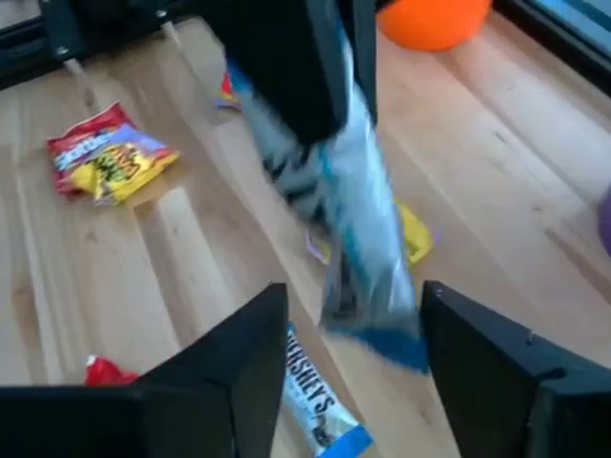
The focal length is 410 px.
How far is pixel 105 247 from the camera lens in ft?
1.082

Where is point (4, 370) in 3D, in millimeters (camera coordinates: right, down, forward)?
(-206, 97, 289)

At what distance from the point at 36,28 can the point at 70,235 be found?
0.273 metres

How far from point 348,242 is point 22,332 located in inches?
11.93

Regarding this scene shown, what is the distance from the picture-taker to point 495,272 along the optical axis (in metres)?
0.283

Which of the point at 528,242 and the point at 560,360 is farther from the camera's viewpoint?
the point at 528,242

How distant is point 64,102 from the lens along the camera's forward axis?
0.421m

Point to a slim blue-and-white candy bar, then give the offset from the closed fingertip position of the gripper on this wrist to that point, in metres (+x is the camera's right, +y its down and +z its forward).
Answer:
(359,242), offset (-0.002, -0.015, -0.012)

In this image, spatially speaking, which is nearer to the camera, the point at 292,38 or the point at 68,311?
the point at 292,38

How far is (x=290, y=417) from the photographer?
0.827 ft

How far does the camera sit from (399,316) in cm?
9.9

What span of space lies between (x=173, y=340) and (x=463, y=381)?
24.4cm

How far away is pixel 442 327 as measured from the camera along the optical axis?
0.089 meters

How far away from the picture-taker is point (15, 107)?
42.5 cm

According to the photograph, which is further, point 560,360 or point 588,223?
point 588,223

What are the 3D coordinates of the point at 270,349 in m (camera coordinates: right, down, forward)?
(-0.007, 0.024, 0.081)

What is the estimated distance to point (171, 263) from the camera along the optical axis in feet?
1.036
